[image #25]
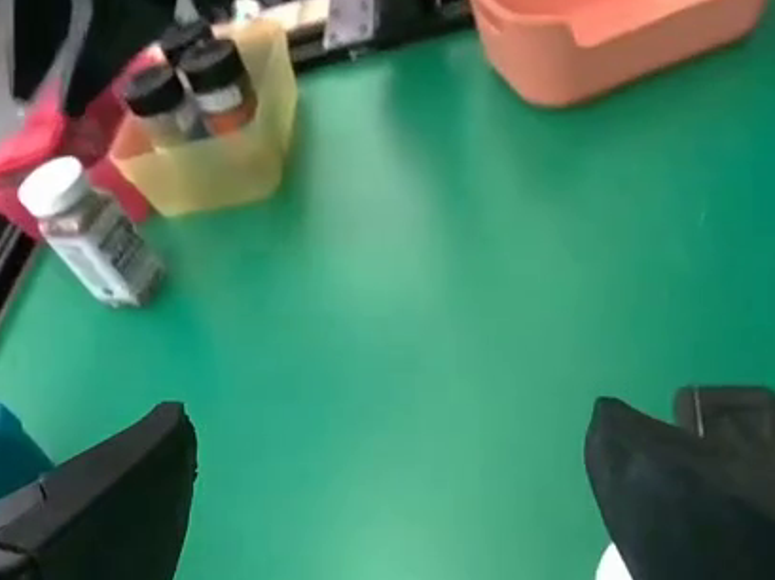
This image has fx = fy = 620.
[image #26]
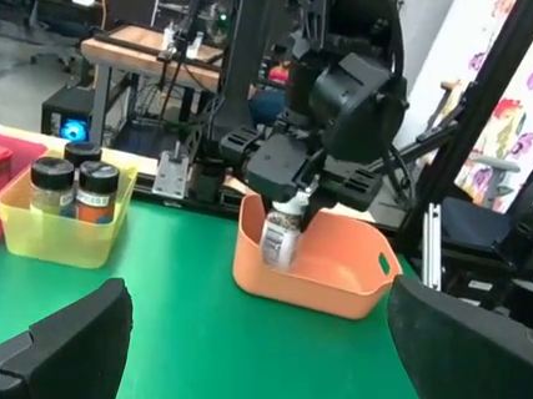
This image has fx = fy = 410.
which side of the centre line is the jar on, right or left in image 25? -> left
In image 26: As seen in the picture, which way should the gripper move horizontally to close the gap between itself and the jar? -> left
